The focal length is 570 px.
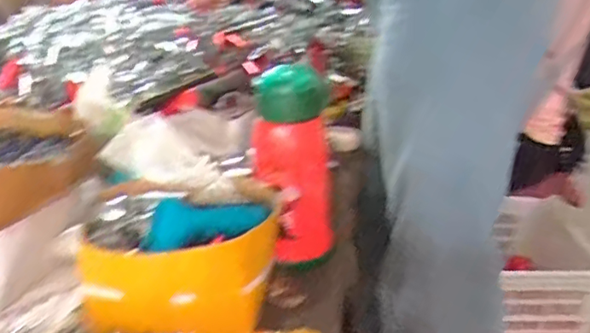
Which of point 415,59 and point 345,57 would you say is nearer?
point 415,59

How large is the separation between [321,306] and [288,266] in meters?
0.531

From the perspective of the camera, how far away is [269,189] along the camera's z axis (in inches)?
22.58

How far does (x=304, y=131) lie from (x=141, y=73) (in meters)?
0.650

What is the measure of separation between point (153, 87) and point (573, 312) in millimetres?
980

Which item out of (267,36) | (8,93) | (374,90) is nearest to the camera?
(374,90)

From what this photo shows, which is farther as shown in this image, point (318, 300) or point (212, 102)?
point (318, 300)

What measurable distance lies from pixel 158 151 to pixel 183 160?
28 mm

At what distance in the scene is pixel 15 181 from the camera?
0.494 m

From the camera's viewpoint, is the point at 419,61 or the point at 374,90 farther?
the point at 374,90

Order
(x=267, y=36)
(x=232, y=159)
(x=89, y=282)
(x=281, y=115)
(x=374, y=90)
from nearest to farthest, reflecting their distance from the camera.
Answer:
(x=89, y=282)
(x=281, y=115)
(x=232, y=159)
(x=374, y=90)
(x=267, y=36)

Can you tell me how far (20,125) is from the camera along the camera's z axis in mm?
658

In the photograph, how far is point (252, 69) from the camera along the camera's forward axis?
4.071ft

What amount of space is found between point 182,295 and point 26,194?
0.545 feet

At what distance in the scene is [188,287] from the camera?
0.483m

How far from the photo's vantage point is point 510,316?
1.191 meters

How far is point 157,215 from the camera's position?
0.543m

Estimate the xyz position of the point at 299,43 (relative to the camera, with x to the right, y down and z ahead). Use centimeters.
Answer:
(1.2, -31.6, 147.1)

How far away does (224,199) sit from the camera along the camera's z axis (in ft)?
1.948

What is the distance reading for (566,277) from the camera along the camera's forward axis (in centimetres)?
115.2

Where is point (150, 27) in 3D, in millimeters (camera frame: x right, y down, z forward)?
(-371, -356, 1472)

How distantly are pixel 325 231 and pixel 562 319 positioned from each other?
0.802 metres

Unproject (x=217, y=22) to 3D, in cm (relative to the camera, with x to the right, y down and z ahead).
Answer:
(-22.9, -42.7, 170.4)
